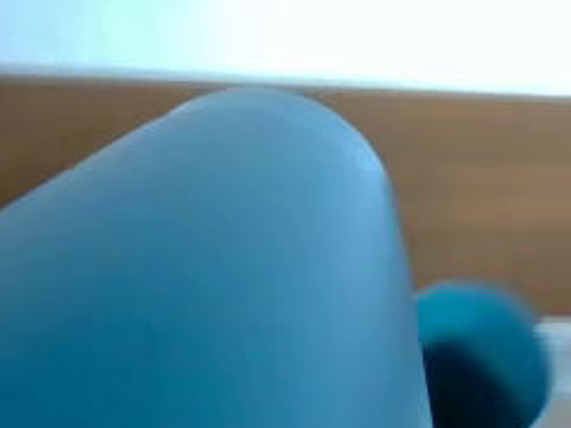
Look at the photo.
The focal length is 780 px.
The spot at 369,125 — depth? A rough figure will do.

Approximately 70cm.

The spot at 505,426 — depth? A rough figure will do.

Approximately 38cm.

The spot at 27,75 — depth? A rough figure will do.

Approximately 72cm.

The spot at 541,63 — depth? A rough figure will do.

Approximately 68cm.

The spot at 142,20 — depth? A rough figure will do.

Approximately 66cm.

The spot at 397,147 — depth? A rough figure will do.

Approximately 68cm.

